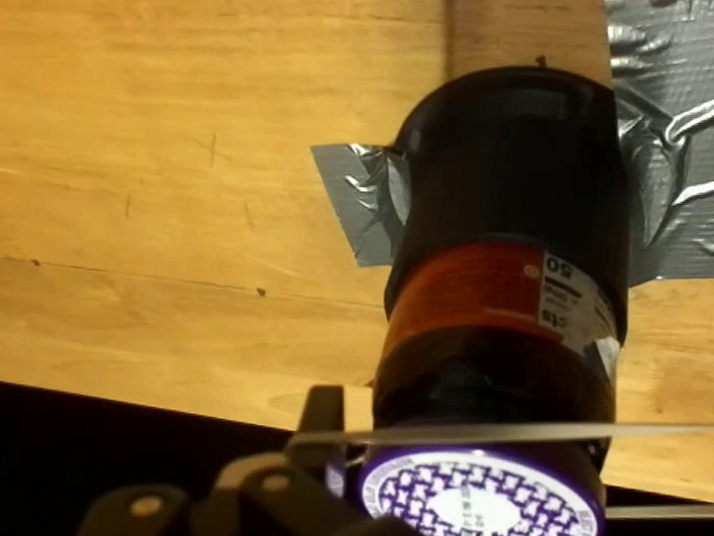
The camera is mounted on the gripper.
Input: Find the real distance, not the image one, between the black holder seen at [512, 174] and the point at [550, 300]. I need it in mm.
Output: 49
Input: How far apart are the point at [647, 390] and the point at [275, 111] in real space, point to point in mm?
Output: 233
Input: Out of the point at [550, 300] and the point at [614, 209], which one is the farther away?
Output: point at [614, 209]
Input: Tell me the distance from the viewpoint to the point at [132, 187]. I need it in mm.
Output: 352
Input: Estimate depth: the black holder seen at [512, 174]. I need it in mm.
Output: 231
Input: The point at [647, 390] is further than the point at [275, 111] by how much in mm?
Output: 72
